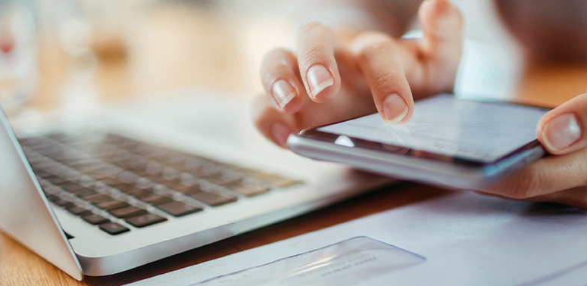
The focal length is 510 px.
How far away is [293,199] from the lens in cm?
33

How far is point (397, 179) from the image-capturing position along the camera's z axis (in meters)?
0.37

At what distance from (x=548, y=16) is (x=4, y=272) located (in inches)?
28.0

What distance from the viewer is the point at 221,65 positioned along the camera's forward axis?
3.23 ft

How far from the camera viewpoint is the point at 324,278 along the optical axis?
0.78ft

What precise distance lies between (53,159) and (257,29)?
94cm

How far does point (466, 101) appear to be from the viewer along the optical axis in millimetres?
372

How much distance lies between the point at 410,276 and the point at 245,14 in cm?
216

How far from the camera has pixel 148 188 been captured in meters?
0.36

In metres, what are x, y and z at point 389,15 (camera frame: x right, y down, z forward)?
(0.14, -0.18, 0.71)

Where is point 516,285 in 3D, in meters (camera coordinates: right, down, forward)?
(0.10, 0.06, 0.22)

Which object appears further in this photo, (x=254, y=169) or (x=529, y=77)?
(x=529, y=77)

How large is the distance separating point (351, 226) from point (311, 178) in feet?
0.22

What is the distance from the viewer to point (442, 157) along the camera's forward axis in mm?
223

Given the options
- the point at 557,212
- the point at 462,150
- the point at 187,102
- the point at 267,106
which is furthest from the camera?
the point at 187,102

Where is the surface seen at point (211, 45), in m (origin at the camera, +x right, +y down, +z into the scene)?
(-0.19, -0.23, 1.19)

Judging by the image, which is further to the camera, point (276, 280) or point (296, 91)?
point (296, 91)

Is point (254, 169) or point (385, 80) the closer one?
point (385, 80)

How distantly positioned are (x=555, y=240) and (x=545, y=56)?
1.95 feet

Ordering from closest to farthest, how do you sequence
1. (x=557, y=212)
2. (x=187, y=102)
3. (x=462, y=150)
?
(x=462, y=150)
(x=557, y=212)
(x=187, y=102)

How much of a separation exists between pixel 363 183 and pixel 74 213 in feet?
0.60

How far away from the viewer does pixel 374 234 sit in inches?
11.3

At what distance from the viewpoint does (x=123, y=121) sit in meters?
0.59
